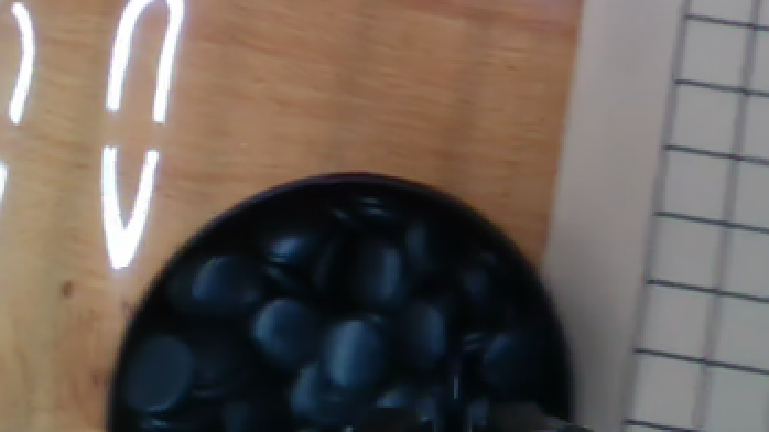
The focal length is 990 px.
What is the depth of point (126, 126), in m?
0.323
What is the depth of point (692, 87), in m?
0.336
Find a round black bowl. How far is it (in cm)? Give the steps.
Location: (347, 303)
Opposite edges: (119, 355), (538, 280)
Span in pixels = sqrt((538 - 119)^2 + (355 - 280)^2) = 426 px
Actual span ≈ 11.7 cm
Depth = focal length * actual span / span in pixels = 990 * 11.7 / 426 = 27.2 cm
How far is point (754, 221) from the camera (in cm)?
33.1
